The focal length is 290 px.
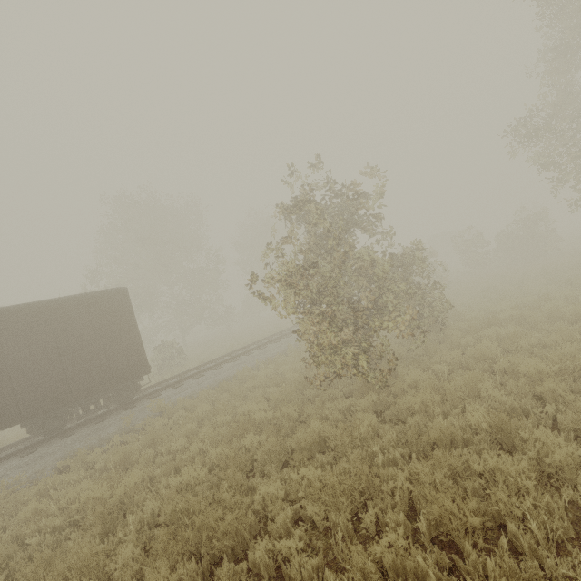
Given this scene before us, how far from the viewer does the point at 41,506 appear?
626 centimetres

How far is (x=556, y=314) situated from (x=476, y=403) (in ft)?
21.6

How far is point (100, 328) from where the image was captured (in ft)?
36.3

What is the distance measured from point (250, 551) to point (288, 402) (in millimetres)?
4749

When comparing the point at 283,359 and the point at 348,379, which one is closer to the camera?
the point at 348,379

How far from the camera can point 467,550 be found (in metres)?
3.27

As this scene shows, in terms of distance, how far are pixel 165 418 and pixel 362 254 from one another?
898 cm

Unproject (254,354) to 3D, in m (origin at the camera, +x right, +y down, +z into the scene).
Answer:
(-1.96, 3.50, 15.91)

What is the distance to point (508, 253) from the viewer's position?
25547 millimetres

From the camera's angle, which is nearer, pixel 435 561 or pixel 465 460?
pixel 435 561

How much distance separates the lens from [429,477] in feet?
13.9

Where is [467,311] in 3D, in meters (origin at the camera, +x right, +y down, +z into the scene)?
(8.09, 0.98, 13.31)

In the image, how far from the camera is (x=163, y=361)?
2025 cm

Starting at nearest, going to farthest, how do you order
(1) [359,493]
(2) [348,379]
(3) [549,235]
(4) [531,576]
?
1. (4) [531,576]
2. (1) [359,493]
3. (2) [348,379]
4. (3) [549,235]

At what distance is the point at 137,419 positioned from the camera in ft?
35.0

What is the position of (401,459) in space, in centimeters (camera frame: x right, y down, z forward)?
(193, 294, 505)

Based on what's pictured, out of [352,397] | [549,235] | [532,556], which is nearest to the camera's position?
[532,556]

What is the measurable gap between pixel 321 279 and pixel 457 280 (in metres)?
19.6

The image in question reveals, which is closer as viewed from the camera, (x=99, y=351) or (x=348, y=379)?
(x=348, y=379)

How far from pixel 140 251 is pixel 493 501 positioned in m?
28.0

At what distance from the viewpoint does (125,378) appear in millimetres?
11320
